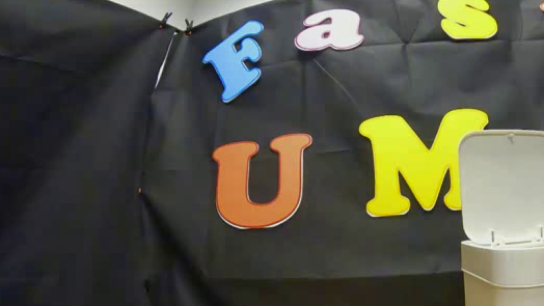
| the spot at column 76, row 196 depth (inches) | 33 |
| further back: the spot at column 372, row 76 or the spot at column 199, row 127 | spot at column 199, row 127 |
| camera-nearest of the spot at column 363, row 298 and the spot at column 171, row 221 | spot at column 363, row 298 |
